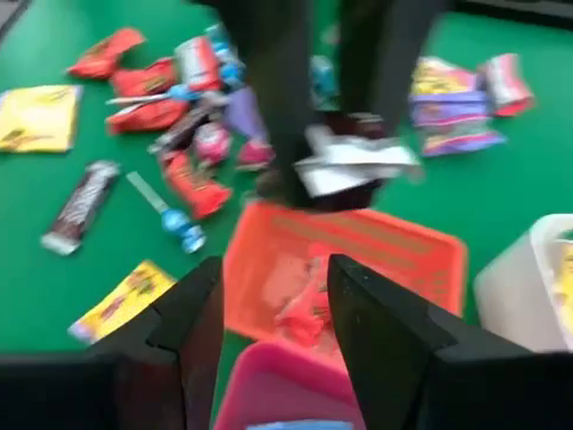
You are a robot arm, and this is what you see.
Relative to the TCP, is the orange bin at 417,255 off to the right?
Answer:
Yes.
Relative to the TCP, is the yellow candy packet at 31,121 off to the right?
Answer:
No.
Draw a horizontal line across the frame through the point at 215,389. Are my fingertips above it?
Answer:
Yes.
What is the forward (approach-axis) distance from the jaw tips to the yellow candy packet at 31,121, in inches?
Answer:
About 11.2 in.
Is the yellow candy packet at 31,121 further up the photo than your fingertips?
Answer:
Yes.
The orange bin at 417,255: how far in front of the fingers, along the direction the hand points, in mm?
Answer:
About 163 mm.
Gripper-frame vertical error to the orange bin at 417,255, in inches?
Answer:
Down: 2.9 in.
